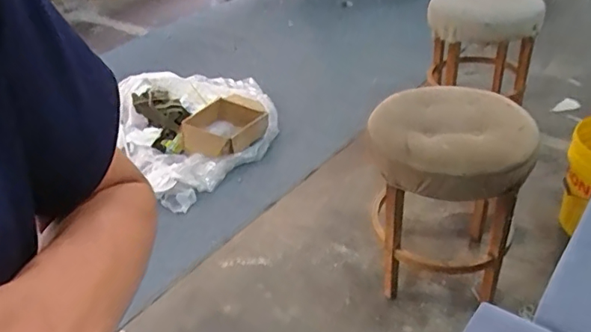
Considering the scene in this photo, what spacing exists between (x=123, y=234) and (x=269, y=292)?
1.58 metres

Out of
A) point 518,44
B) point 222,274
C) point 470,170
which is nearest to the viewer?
point 470,170

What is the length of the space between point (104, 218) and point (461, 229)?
5.818ft

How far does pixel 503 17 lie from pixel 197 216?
149.1cm

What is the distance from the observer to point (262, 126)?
97.75 inches

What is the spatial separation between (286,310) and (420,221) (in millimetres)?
641

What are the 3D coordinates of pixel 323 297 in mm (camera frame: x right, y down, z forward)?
(93, 439, 1737)

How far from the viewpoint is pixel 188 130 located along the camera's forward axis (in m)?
2.38

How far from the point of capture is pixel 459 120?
1.48 meters

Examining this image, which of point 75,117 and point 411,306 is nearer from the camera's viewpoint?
point 75,117

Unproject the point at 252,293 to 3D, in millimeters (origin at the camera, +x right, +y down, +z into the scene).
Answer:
(-154, 456, 1870)

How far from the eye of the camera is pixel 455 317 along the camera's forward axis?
159.7 cm

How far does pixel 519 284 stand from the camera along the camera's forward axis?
173.8cm

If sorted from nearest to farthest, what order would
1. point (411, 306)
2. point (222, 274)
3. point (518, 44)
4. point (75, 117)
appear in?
1. point (75, 117)
2. point (411, 306)
3. point (222, 274)
4. point (518, 44)

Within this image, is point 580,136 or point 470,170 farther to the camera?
point 580,136

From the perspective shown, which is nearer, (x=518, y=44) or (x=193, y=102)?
(x=518, y=44)

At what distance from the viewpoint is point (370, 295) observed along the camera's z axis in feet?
5.59

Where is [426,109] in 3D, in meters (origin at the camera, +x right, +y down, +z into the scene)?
(0.385, -0.167, 1.543)

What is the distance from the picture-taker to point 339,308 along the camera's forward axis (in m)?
1.70

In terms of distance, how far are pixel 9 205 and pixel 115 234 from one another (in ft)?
0.26

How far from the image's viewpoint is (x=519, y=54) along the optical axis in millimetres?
2194

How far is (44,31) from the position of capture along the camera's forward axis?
0.947 ft

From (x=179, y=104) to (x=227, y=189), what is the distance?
0.53 m
